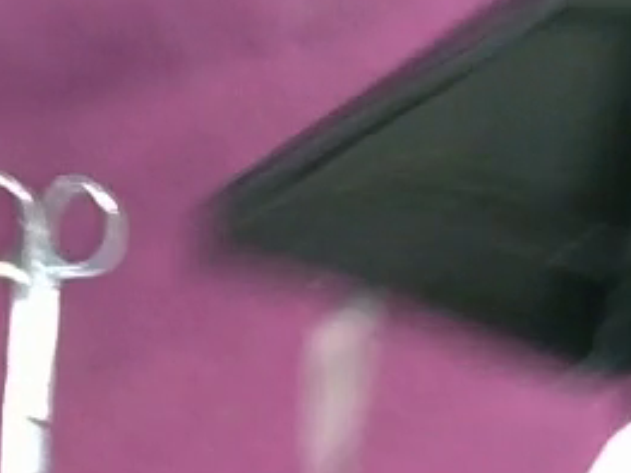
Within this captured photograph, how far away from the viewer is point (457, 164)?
0.502 ft

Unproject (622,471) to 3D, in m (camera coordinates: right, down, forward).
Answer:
(0.151, 0.117, 0.470)

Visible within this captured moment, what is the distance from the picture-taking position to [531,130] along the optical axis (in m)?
0.149

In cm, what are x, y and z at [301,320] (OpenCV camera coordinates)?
(-0.6, 3.0, 32.8)

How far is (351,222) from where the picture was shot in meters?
0.155

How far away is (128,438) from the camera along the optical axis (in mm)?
286

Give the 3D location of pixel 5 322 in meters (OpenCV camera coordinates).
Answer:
(-0.088, 0.024, 0.259)

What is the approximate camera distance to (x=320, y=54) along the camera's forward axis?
32.5 cm

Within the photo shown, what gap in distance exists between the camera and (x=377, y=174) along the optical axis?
0.508 feet

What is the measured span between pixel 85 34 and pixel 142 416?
11.6 cm

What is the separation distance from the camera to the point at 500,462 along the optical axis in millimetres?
405

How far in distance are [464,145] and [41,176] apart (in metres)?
0.150

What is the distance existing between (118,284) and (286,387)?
77mm

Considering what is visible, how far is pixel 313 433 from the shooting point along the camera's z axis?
0.335 m

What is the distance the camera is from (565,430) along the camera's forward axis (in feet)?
1.418

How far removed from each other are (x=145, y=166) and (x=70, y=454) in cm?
9.0

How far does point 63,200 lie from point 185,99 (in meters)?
0.051
